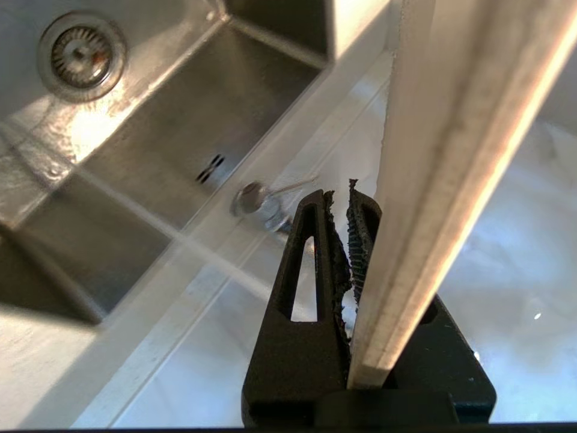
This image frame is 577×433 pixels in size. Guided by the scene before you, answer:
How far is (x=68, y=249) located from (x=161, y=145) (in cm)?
18.5

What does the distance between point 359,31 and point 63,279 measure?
0.556 metres

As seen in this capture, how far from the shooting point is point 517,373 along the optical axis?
0.501 m

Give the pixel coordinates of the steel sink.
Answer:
[157,120]

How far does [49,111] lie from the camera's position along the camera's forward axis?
1.619ft

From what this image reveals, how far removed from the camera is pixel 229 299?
57.6 centimetres

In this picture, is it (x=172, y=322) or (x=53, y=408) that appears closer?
(x=53, y=408)

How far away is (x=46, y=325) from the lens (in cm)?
39.6

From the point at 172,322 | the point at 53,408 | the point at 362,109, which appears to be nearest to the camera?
the point at 53,408

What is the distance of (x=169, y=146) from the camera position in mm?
563

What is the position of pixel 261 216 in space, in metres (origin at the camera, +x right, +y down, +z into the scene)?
(-0.035, 0.000, 0.505)

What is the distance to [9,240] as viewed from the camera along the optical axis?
0.514 m

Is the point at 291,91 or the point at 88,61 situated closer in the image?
the point at 88,61

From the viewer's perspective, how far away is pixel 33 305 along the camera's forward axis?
1.469 ft

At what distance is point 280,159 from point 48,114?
0.310 metres

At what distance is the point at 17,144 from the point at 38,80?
0.269ft

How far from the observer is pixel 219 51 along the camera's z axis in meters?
0.616

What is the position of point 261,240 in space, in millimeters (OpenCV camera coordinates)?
(-41, 38, 602)
